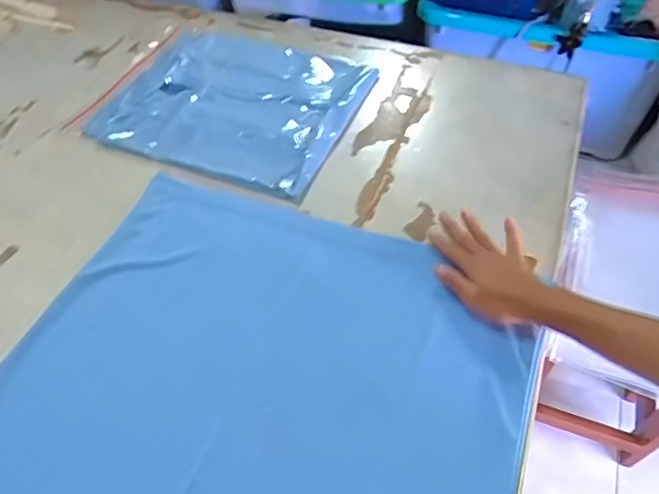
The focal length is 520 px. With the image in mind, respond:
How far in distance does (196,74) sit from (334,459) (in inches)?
23.14

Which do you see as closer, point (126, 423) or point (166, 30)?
point (126, 423)

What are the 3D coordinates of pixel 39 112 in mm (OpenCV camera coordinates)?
(-433, -201, 769)

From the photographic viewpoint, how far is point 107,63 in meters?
0.867

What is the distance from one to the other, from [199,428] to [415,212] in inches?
13.79

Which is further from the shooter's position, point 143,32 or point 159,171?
point 143,32

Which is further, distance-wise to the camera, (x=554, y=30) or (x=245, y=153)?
(x=554, y=30)

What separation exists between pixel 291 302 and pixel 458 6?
1.407 m

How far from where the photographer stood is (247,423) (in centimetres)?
57.6

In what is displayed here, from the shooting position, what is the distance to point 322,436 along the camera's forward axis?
1.862 feet

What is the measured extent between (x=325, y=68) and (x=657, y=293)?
0.681 metres

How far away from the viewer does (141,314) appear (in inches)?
23.00

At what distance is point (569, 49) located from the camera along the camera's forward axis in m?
1.426

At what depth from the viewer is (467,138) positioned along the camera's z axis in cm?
72.7

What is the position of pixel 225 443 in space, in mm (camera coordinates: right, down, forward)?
(-115, 219, 572)

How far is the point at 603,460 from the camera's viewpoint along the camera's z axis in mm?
1141

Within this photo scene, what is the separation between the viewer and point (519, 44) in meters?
1.538

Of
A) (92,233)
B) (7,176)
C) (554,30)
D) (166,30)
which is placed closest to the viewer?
(92,233)

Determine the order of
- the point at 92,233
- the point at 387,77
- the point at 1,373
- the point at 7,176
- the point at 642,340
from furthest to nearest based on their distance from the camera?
the point at 387,77, the point at 7,176, the point at 92,233, the point at 1,373, the point at 642,340

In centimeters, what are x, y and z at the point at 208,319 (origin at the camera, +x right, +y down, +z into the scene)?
(-13.8, 8.2, 58.6)

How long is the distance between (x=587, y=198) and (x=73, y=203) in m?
0.824

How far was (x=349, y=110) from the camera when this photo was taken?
0.700 metres

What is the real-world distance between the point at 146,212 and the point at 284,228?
183 millimetres
